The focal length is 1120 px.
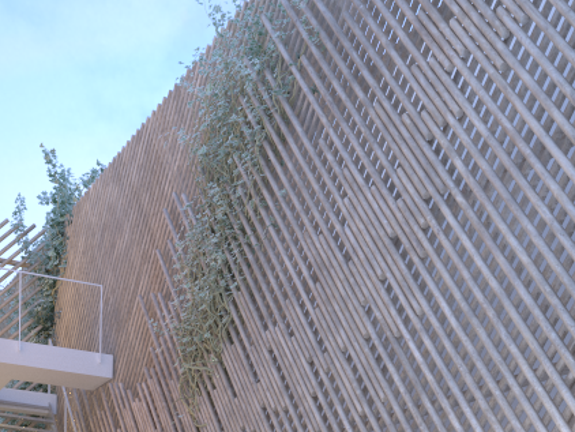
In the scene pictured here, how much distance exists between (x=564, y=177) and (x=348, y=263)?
4.93 ft

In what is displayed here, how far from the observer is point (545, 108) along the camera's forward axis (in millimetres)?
4395

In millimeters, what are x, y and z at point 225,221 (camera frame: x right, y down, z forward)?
(-349, 35, 7077)

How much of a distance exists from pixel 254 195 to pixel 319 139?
2.40ft

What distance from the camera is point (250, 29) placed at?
23.3 ft

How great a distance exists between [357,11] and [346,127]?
53cm

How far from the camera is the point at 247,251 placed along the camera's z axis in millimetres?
6689

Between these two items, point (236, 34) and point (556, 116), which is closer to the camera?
point (556, 116)

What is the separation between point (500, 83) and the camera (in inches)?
185

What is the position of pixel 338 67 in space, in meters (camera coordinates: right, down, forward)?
(0.25, -0.62, 6.15)

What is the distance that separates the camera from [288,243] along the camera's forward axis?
20.4 ft

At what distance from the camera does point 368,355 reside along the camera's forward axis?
5203 millimetres

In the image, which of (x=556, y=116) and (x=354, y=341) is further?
(x=354, y=341)

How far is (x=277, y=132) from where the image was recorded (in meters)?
6.63

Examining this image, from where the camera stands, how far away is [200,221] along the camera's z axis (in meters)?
7.47

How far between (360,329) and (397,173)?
624 millimetres

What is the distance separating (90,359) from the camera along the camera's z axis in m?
8.85

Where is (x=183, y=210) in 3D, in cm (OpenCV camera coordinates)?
(-64, -2, 779)

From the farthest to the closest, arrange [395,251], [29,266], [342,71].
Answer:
1. [29,266]
2. [342,71]
3. [395,251]

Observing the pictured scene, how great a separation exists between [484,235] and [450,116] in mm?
589

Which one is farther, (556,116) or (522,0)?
(522,0)

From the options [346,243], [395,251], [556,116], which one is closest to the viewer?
[556,116]

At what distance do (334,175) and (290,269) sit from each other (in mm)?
478
